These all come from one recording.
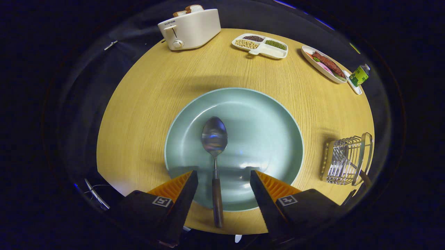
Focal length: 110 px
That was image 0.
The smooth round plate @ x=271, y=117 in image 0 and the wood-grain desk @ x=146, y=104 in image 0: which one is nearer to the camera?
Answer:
I'd say the smooth round plate.
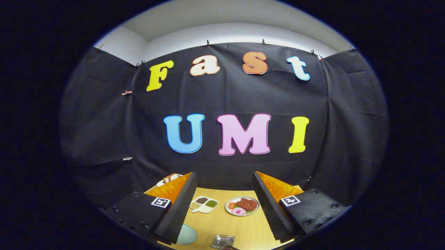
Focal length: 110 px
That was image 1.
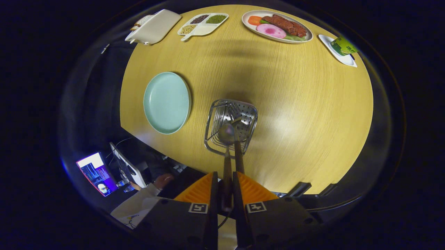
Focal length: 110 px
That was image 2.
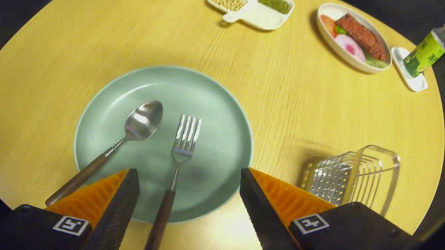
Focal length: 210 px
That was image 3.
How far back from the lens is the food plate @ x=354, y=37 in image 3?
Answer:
That's 334 millimeters.
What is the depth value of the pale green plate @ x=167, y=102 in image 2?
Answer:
About 303 millimeters from the camera.
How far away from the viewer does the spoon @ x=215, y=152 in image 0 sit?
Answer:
It's about 157 millimeters away.
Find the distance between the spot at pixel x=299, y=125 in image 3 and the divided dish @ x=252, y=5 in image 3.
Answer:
The distance is about 269 millimeters.
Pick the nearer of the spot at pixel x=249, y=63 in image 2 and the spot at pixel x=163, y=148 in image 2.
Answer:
It looks like the spot at pixel x=249, y=63 in image 2 is nearer.
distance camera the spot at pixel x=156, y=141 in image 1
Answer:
It's 834 millimeters away.
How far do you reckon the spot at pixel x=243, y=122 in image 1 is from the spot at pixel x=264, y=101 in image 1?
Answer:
Somewhere around 222 millimeters.
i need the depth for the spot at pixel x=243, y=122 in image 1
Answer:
The depth is 730 millimeters.
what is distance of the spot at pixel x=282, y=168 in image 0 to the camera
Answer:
It's about 149 millimeters away.
